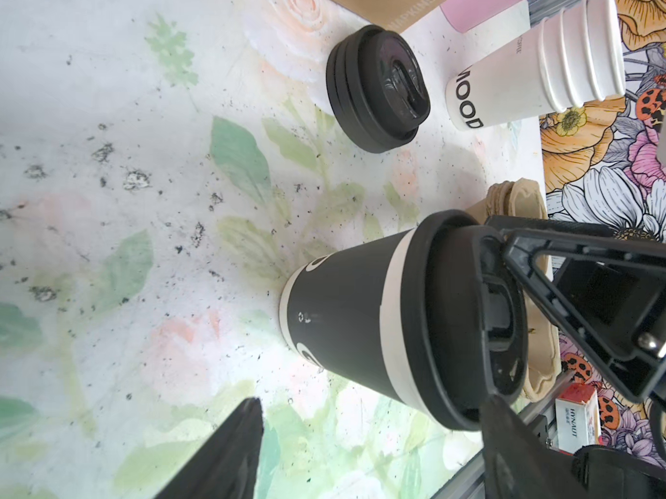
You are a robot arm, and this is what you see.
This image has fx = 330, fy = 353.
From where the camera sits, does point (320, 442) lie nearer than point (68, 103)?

No

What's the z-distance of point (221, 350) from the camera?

7.4 inches

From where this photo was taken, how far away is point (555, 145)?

25.6 inches

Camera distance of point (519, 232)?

5.6 inches

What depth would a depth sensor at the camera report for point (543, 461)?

2.6 inches

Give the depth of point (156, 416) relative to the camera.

6.6 inches

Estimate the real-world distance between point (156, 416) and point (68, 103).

5.4 inches

